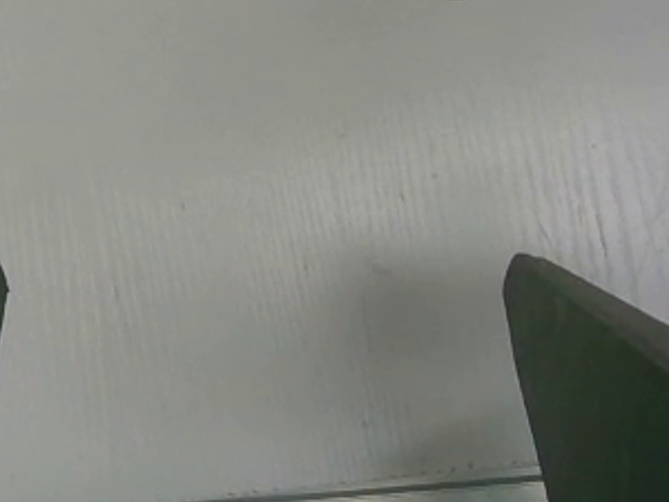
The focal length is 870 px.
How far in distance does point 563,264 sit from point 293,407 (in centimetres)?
11.7

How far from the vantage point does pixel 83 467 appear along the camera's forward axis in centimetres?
36.5

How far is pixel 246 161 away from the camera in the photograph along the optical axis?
35.2 centimetres

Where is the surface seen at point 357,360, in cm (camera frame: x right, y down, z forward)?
(0.8, 4.2, 34.7)

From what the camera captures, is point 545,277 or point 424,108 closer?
point 545,277

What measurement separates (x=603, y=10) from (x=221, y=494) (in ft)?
0.787

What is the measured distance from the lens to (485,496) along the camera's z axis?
340 mm

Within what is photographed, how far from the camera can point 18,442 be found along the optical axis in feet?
1.211

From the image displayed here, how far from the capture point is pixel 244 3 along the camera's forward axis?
0.351 meters

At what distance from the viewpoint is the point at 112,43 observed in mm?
360

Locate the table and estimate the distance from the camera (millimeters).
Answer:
(320, 30), 346 millimeters

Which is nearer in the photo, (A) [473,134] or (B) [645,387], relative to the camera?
(B) [645,387]

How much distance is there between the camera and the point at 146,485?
14.18 inches

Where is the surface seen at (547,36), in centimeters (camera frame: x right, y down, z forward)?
(8.1, -8.2, 33.3)

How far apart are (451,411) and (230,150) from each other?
0.438 feet

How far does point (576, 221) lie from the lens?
1.093 feet

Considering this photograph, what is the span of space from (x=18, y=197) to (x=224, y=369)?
0.117 m
